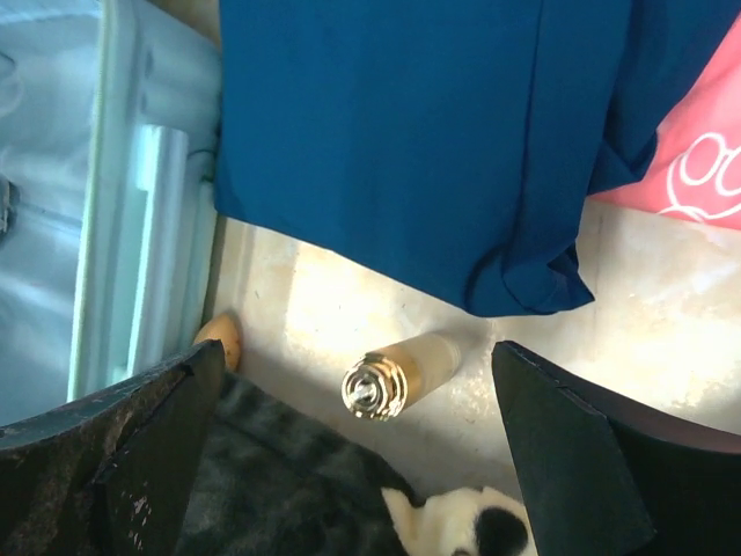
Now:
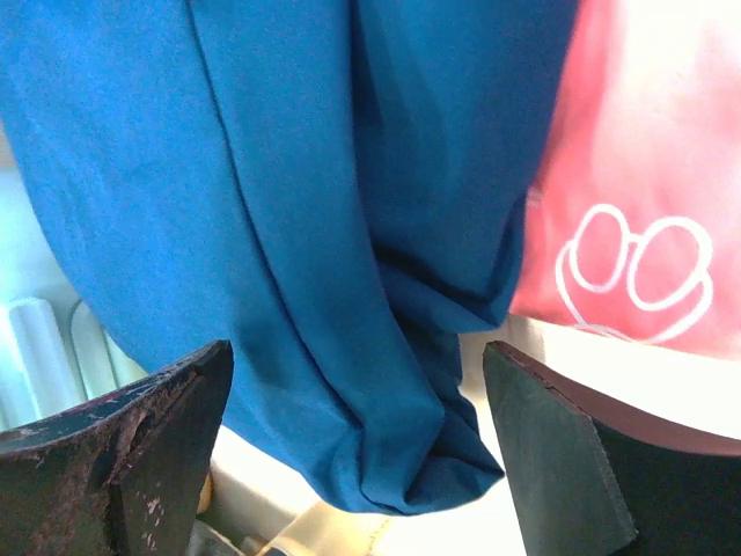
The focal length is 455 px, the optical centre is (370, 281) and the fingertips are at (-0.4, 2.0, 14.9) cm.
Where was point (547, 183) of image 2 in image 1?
[678, 119]
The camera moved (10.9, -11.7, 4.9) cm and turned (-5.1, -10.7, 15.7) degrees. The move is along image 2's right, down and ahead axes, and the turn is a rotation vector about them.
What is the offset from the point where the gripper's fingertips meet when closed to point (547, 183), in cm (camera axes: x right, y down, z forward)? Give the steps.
In image 1: (678, 119)
Lens distortion: small
Without the rotation = (678, 119) rotated by (5.1, 10.7, -15.7) degrees = (763, -67)
Parallax in y = -67 - 183 = -250 px
Pixels from centre = -67 - 281 = -348 px
Depth = (focal length * move down - pixels from centre * move ahead) / parallax = (455 * (-11.7) - (-348) * 4.9) / (-250) = (-5323.5 - (-1705.2)) / (-250) = -3618.3 / (-250) = 14.5 cm
Right of the camera = (x - centre x) * depth / focal length = (547 - 370) * 14.5 / 455 = 5.6 cm
Down from the camera = (y - centre y) * depth / focal length = (183 - 281) * 14.5 / 455 = -3.1 cm
Offset = (right, down, depth) - fingertips = (5.6, -3.1, 14.5) - (-0.4, 2.0, 14.9) = (6.0, -5.1, -0.4) cm
Would closing now pinch that exact spot? no
